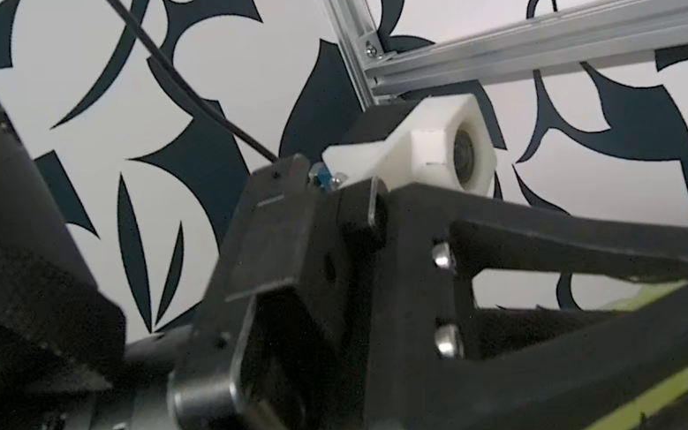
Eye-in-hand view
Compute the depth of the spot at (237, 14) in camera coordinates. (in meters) 0.573 m.
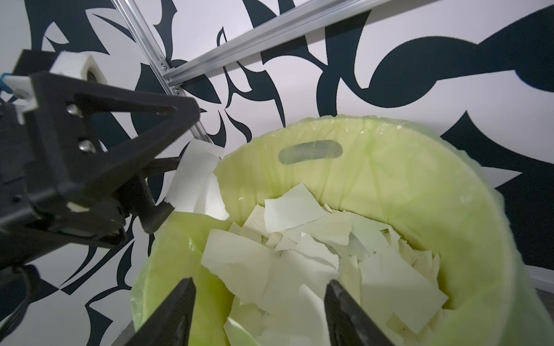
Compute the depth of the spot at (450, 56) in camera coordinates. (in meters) 0.242 m.
